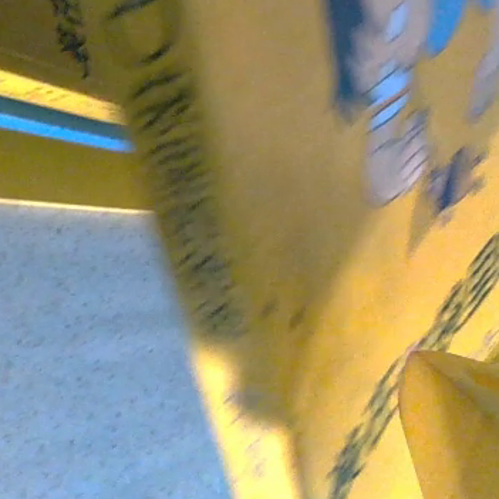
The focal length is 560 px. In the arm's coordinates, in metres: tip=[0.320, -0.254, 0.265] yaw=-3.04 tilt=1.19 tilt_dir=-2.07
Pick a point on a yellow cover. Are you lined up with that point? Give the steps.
Yellow cover: pixel (363, 68)
Going straight down, the gripper lands at: (185, 378)
Offset right in the image ≈ -0.008 m, after correcting for the viewing angle (in raw pixels, the point is right of the landing spot)
Offset up in the image ≈ 0.043 m
Image right, in the arm's axes = (cos(yaw), sin(yaw)) = (cos(-3.04), sin(-3.04)) = (-0.995, -0.101)
Image up, in the arm's axes = (-sin(yaw), cos(yaw)) = (0.101, -0.995)
Move = offset right · image right + offset up · image up = -0.008 · (-0.995, -0.101) + 0.043 · (0.101, -0.995) = (0.012, -0.042) m
New position = tip + move = (0.320, -0.254) + (0.012, -0.042) = (0.332, -0.296) m
Length of the move = √(0.012² + (-0.042)²) = 0.044 m
Lined up (within 0.02 m)? 0.044 ≥ 0.02, so no
